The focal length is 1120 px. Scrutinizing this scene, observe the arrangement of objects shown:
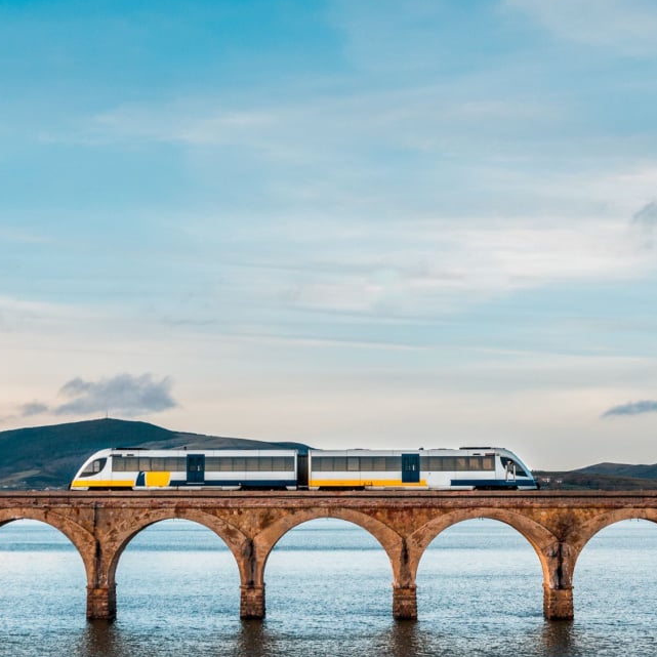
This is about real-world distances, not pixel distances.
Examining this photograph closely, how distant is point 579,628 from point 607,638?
2604mm

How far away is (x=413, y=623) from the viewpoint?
6086cm

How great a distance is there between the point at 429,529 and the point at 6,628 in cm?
2385

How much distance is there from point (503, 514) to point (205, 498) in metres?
16.1

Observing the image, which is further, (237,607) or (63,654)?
(237,607)

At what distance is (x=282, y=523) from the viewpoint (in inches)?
2354

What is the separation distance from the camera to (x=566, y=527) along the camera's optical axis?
5991 cm

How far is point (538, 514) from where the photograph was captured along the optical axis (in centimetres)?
6007

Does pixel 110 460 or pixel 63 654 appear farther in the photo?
pixel 110 460

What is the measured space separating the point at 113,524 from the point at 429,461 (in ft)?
60.7

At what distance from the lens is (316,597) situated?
77.9m

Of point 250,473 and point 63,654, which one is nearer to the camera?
point 63,654

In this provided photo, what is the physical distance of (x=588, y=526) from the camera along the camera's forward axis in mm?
59657

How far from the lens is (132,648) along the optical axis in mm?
54511

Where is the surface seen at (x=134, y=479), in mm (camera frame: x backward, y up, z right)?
(-65721, -8916, -11447)

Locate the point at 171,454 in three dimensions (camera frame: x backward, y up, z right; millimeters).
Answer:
(-66275, -7519, -9338)

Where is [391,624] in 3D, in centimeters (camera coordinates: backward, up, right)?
(-6152, -1632, 344)

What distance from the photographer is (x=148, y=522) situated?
5966 centimetres

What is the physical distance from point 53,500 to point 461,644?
23.1 metres

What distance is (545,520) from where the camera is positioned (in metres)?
60.0

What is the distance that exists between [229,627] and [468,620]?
13.8m
